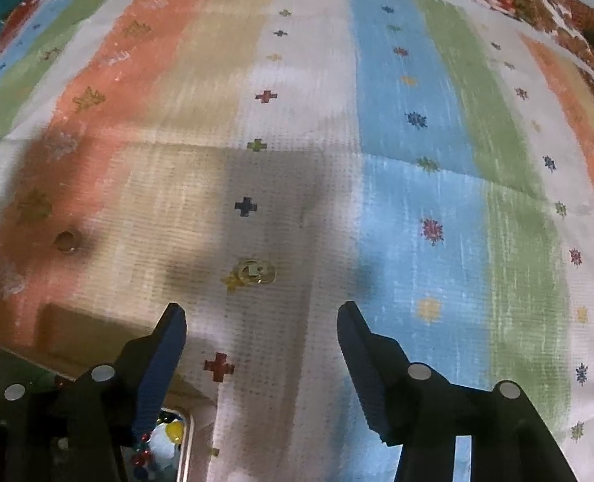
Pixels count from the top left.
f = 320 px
Q: Camera distance of point (166, 70)? Use centimetres. Reply in plain English.
A: Around 28.3 cm.
Q: Who is nearer to the camera, point (429, 385) or point (486, 191)? Reply in plain English.
A: I'd say point (429, 385).
Q: How far is point (136, 215) from me, looking through this camera? Use centimetres. Reply in plain English.
A: 22.4 cm, roughly.
Q: Is point (332, 304) at a shallower depth than point (261, 121)? True or false?
A: true
Q: What's the depth to point (457, 327)? Use centimetres. Reply in plain English.
A: Roughly 20.9 cm from the viewpoint.
